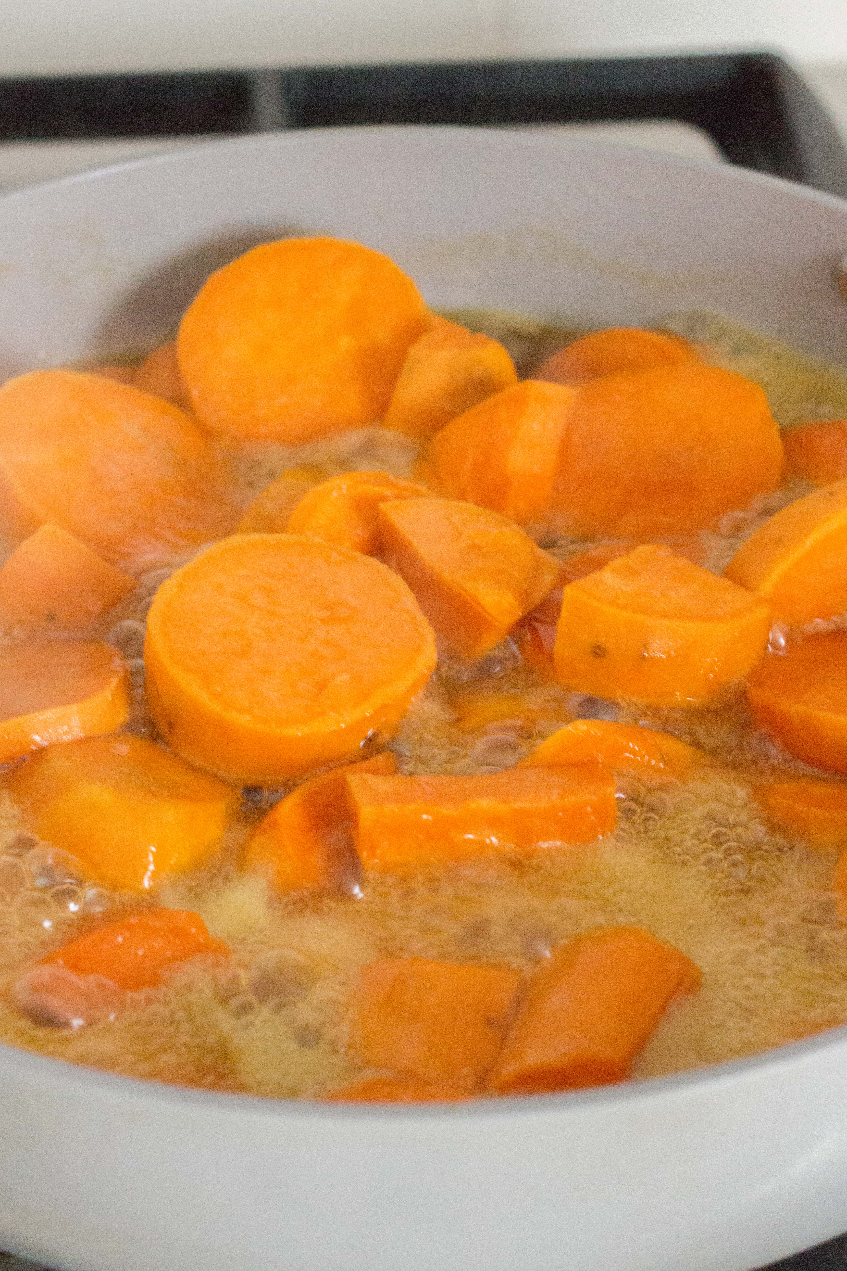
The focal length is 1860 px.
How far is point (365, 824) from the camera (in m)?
0.311
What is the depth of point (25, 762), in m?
0.332
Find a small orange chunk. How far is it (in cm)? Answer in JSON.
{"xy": [282, 655], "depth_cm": 34.3}
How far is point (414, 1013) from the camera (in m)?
0.290
